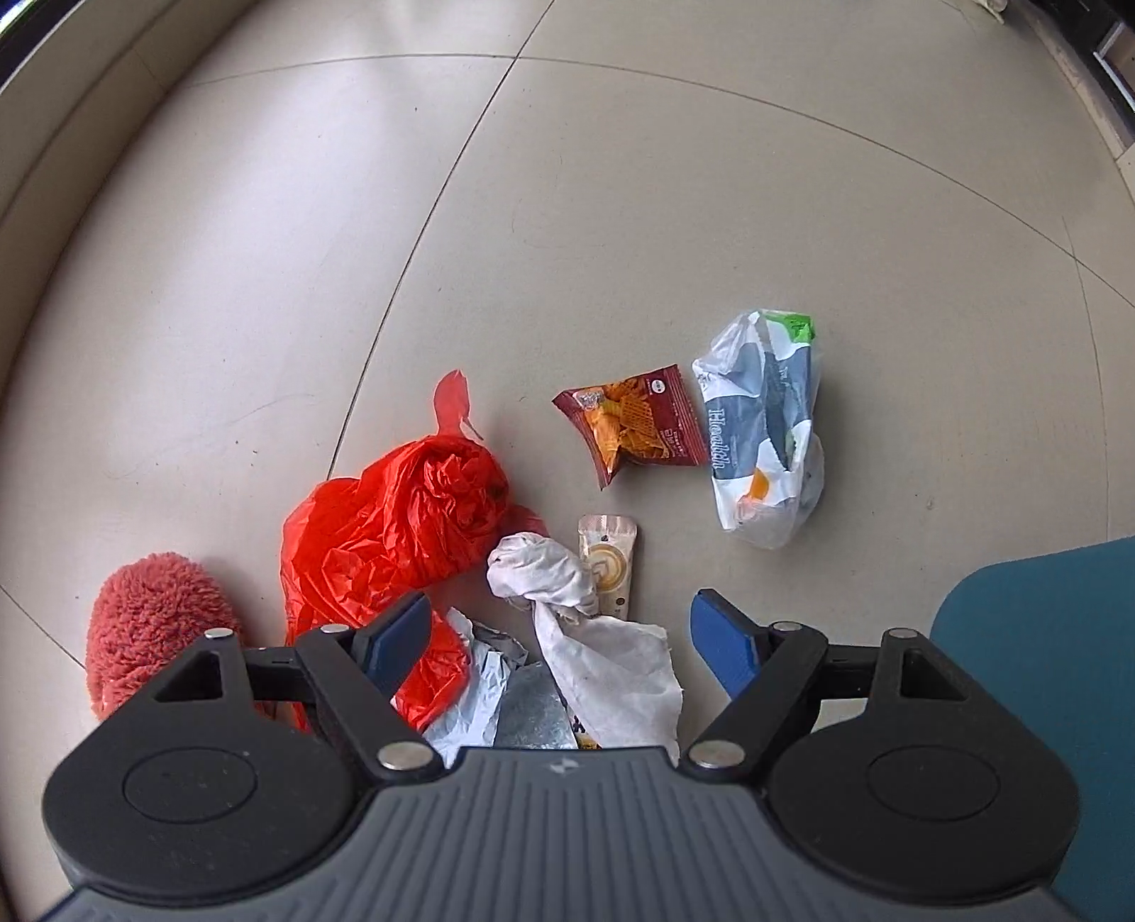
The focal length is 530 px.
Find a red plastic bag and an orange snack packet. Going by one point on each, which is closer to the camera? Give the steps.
Red plastic bag: pixel (398, 525), depth ≈ 22.5 cm
Orange snack packet: pixel (635, 426), depth ≈ 25.6 cm
Comparison: 22.5 < 25.6
Closer: red plastic bag
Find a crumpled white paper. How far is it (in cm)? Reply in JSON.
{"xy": [589, 625], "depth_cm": 23.3}
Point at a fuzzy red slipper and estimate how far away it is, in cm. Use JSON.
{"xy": [153, 625], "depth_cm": 20.3}
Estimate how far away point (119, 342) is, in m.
0.304
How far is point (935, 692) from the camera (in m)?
0.069
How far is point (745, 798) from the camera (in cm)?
5.0
